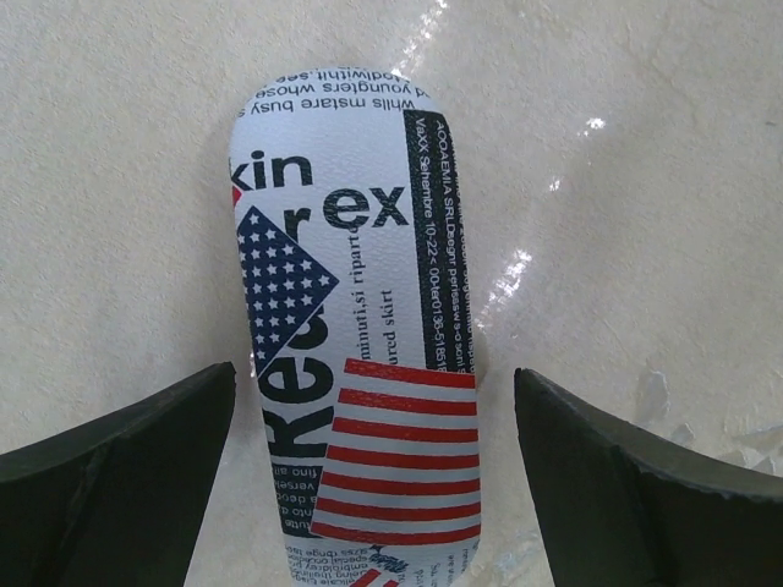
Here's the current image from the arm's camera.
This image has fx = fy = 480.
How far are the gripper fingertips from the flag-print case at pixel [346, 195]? 5.9 cm
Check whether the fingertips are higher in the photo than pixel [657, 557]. yes
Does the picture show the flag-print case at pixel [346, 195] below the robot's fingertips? no
